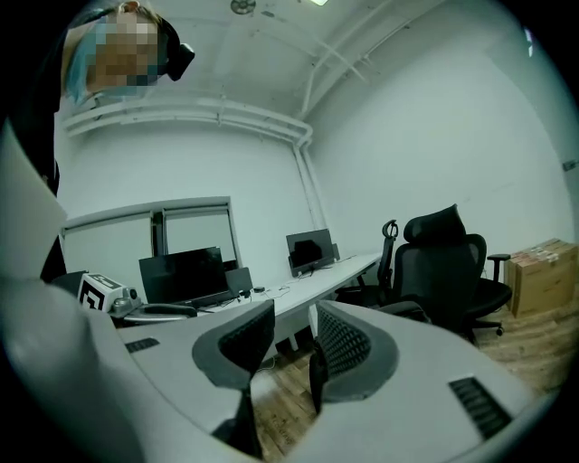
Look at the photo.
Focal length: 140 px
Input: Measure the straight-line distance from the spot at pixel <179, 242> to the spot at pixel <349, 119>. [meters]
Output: 2.78 metres
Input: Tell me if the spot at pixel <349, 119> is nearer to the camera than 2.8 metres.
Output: yes
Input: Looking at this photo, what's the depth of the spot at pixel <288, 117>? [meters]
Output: 1.63 metres
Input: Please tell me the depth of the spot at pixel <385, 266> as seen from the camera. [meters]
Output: 0.99 metres
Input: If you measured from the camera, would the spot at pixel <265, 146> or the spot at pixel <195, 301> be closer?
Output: the spot at pixel <195, 301>
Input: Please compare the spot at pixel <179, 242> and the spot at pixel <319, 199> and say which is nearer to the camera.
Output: the spot at pixel <179, 242>
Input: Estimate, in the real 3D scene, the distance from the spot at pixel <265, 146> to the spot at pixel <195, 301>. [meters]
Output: 2.16 metres
